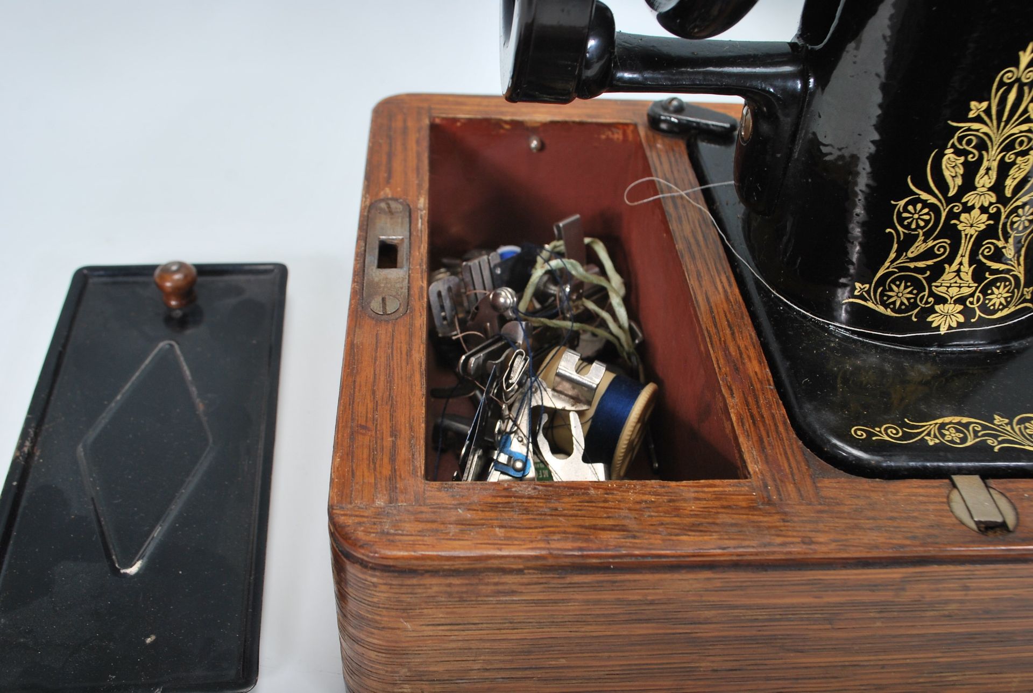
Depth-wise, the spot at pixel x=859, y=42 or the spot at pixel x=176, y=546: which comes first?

the spot at pixel x=859, y=42

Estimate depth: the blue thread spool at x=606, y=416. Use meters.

0.394 metres

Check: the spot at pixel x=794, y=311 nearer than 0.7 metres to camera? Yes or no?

yes

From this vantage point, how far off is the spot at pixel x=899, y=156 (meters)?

0.352 metres

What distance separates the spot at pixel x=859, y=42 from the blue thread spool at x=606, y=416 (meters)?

0.120 metres

